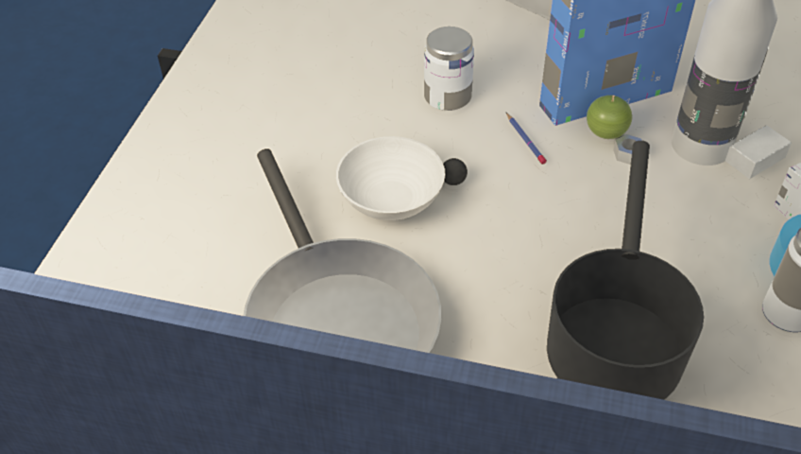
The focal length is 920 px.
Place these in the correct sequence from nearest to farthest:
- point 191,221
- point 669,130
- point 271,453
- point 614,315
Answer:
point 271,453 < point 614,315 < point 191,221 < point 669,130

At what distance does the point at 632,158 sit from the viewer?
1182 mm

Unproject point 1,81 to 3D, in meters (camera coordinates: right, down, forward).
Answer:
(-1.290, -0.469, 2.971)

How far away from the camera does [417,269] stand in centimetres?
115.8

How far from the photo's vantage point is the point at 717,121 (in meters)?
1.27

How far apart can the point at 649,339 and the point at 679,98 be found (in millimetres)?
475

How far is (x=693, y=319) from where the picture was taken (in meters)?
1.07

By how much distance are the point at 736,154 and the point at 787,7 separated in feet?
1.44

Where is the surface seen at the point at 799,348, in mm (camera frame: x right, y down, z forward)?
(486, 148, 1120)

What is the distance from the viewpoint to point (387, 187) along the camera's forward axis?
1.31 m

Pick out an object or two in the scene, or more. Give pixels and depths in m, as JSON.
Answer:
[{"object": "pot", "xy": [624, 310], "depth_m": 1.157}, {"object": "nut", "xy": [622, 147], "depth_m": 1.334}]

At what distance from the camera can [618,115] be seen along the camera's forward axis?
1331 mm

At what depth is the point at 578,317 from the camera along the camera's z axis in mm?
1151

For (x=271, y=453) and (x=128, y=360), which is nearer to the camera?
(x=128, y=360)

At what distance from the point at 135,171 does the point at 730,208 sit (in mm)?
851

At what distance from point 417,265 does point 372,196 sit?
17.7 centimetres

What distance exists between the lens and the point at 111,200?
130.6 centimetres

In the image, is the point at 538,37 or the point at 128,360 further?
the point at 538,37
